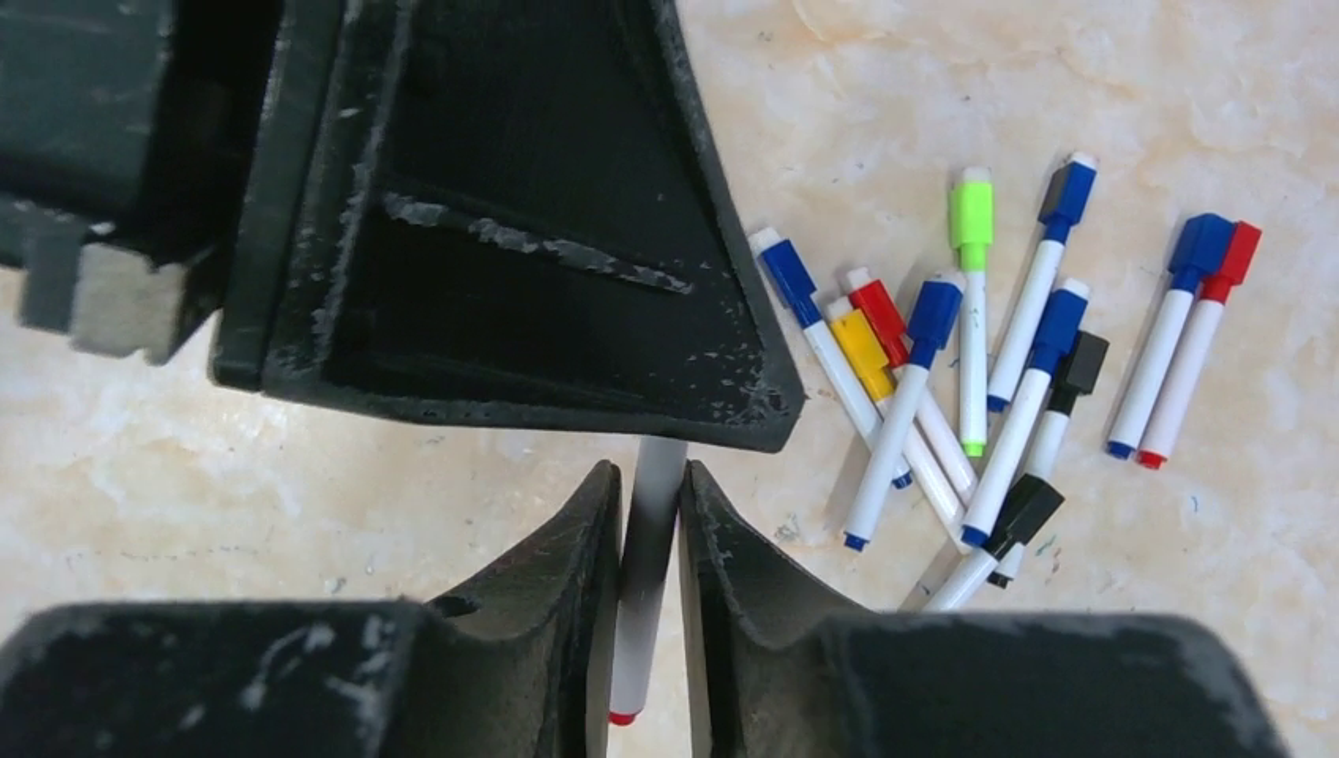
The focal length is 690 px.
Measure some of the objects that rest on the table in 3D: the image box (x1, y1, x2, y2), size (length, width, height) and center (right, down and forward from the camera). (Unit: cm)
- blue marker: [962, 280, 1090, 546]; [10.9, 1.4, 2.0]; [13.4, 1.1, 26.1] cm

